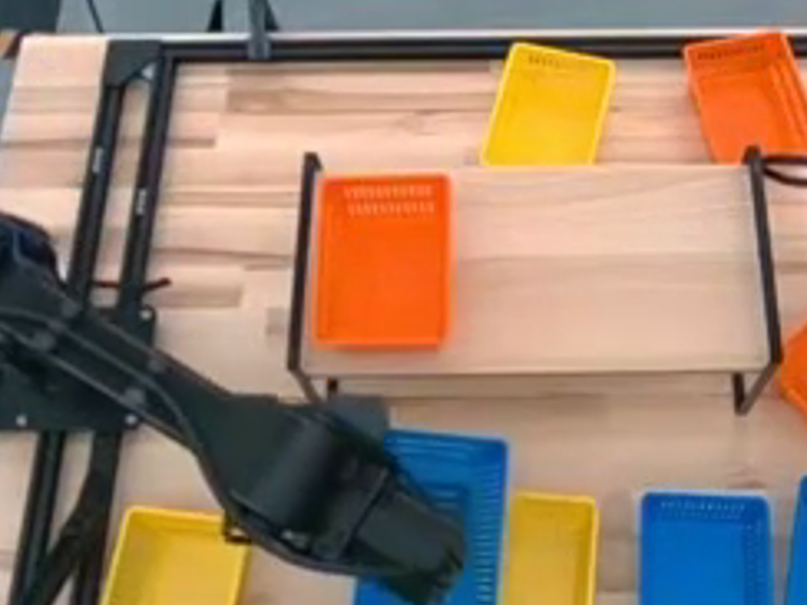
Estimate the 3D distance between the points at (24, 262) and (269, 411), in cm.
17.1
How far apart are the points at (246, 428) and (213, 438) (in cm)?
1.9
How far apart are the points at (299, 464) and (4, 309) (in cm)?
19.3
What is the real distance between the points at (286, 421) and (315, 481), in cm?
3.9
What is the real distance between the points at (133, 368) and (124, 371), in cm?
0.6
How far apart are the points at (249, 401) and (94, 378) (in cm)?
8.9
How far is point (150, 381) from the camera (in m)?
0.612
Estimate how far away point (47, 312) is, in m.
0.614
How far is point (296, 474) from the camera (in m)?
0.602
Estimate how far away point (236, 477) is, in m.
0.597
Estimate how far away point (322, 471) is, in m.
0.613
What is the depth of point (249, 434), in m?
0.607
